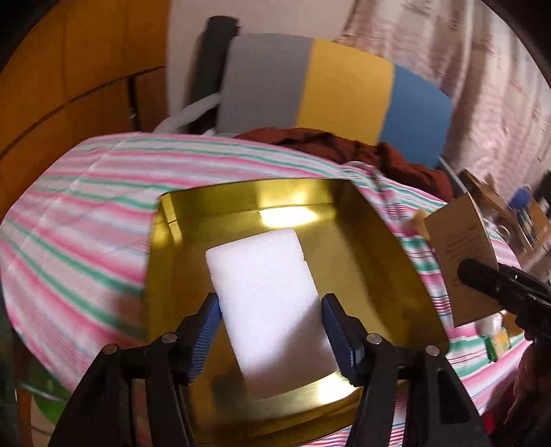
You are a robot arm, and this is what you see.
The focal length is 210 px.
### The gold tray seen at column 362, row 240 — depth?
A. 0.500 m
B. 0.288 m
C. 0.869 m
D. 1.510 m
B.

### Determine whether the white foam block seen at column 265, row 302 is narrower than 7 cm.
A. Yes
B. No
A.

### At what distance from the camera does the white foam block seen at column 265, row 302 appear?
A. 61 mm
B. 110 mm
B.

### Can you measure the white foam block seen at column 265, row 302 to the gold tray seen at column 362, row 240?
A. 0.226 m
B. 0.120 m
A.

